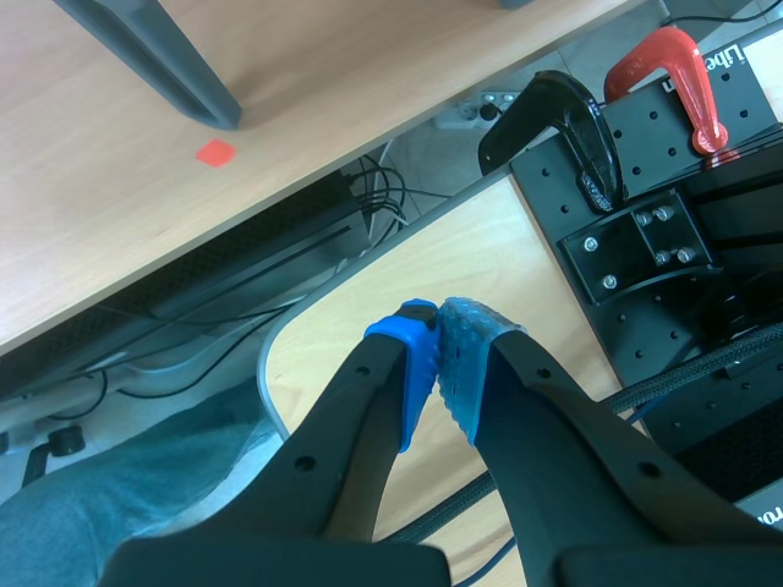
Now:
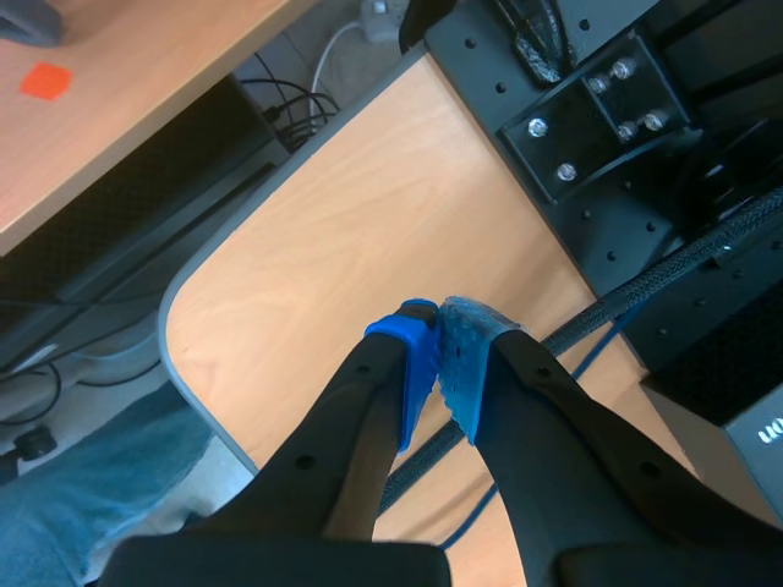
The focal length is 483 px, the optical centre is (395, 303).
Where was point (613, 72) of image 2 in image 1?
[655, 214]
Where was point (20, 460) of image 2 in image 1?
[50, 454]
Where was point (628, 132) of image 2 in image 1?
[663, 259]
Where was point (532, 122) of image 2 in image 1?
[587, 239]
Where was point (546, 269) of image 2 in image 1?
[582, 356]
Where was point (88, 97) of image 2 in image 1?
[243, 168]
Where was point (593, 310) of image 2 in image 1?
[620, 396]
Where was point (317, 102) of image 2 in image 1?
[384, 174]
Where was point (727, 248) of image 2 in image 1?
[737, 363]
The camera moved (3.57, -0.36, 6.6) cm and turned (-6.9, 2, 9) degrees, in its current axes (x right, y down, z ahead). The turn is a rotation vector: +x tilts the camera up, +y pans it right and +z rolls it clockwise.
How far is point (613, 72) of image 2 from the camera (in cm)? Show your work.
Match in image 1: (655, 214)
Lens distortion: small
With the camera's turn undone = (655, 214) rotated by (6.9, -2, -9) degrees = (620, 115)
Shift in y = 115 - 72 = 43 px
Pixels from centre = 115 - 303 = -188 px
Depth = (focal length · move down - pixels from centre · move ahead) / shift = (483 · (-0.36) - (-188) · 6.6) / 43 = (-173.88 - (-1240.8)) / 43 = 1066.92 / 43 = 24.8 cm
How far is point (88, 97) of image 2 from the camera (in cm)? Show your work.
Match in image 1: (243, 168)
Lens distortion: small
With the camera's turn undone = (243, 168) rotated by (6.9, -2, -9) degrees = (193, 130)
Shift in x = 193 - 88 = 105 px
Pixels from centre = 193 - 395 = -202 px
Depth = (focal length · move right - pixels from centre · move ahead) / shift = (483 · 3.57 - (-202) · 6.6) / 105 = (1724.31 - (-1333.2)) / 105 = 3057.51 / 105 = 29.1 cm
